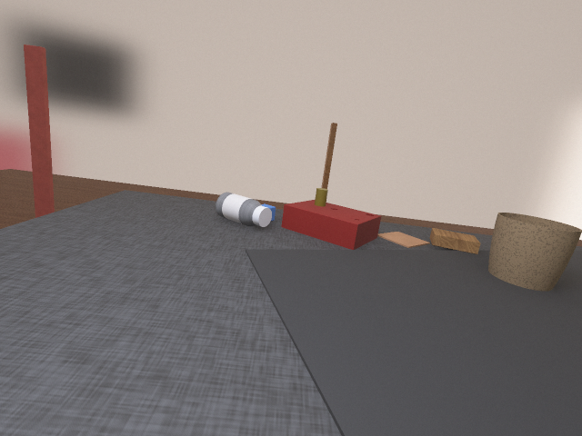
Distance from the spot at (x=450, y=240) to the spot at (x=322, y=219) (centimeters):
21.1
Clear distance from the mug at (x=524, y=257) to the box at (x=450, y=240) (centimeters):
2.3
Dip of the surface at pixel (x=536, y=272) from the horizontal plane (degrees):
82
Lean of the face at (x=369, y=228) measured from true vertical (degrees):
0
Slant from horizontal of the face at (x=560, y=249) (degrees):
87
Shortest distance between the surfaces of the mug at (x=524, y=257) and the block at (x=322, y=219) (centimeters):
15.4
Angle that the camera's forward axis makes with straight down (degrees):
76
